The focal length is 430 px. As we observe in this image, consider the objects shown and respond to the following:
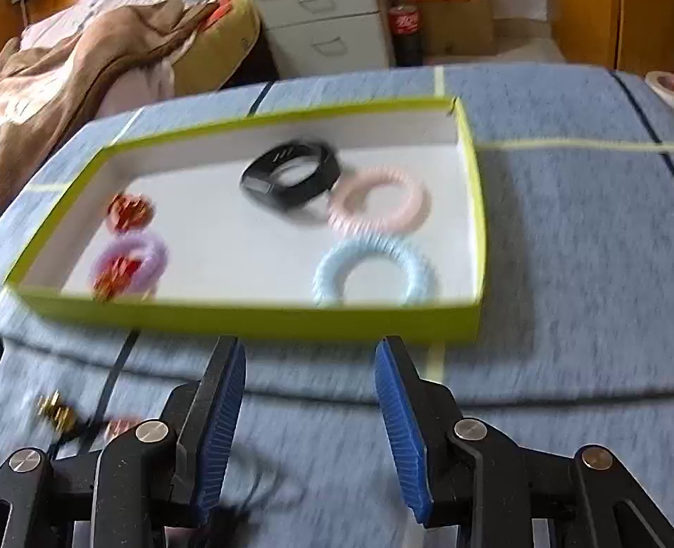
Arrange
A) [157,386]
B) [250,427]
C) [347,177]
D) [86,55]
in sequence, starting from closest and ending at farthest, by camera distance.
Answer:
[250,427] → [157,386] → [347,177] → [86,55]

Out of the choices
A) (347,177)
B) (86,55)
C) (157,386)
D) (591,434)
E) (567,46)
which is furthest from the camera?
(567,46)

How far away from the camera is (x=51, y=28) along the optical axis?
1.40 meters

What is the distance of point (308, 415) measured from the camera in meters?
0.17

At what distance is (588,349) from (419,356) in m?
0.07

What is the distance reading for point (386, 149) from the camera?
271 mm

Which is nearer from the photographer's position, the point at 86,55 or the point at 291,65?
the point at 86,55

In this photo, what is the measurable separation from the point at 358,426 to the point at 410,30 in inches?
56.48

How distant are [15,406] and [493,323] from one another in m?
0.26

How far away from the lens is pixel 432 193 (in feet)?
0.77

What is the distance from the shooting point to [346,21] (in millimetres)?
1164

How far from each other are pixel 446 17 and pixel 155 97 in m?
1.03

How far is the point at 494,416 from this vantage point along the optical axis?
153 mm

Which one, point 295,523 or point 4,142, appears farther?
point 4,142

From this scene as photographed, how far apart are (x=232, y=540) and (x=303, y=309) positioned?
96mm

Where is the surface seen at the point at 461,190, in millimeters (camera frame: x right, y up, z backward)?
(70, 46, -232)

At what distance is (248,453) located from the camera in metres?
0.16

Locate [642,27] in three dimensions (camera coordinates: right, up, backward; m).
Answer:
(0.692, 0.517, -0.662)

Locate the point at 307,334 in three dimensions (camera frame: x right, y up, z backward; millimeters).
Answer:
(-12, -26, -183)

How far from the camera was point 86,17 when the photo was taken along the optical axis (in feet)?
4.30

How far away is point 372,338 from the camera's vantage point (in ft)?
0.58

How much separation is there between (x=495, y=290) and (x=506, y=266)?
15 mm

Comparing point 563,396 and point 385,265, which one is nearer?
point 563,396
